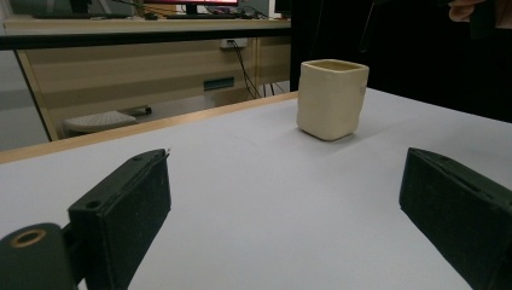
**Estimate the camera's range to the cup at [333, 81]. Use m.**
Approximately 0.355 metres.

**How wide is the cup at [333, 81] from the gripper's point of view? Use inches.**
Approximately 3.8 inches.

